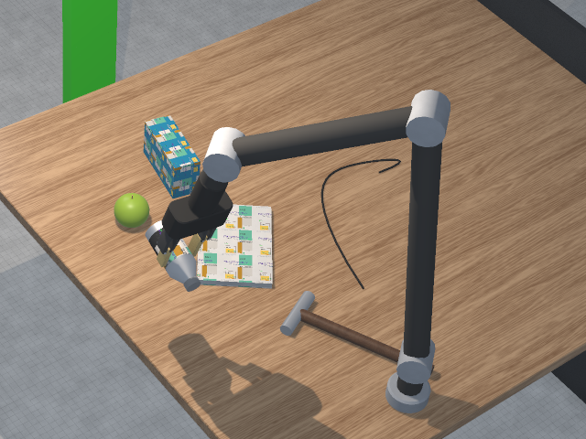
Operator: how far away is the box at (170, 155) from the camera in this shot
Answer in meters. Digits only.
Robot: 3.28
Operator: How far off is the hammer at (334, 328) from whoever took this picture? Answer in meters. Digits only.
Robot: 3.07
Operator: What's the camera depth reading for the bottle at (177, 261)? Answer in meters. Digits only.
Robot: 2.82
